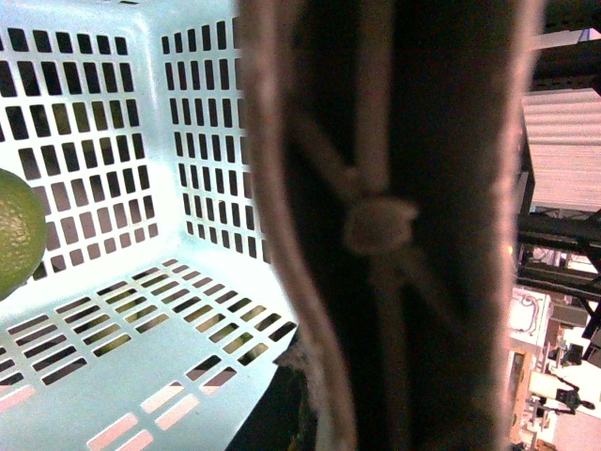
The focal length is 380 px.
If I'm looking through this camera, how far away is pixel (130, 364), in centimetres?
23.2cm

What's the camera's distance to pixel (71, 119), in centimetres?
25.7cm

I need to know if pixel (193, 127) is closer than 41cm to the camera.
Yep

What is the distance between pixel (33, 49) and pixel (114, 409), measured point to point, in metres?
0.222m

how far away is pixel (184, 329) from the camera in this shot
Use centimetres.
26.1cm

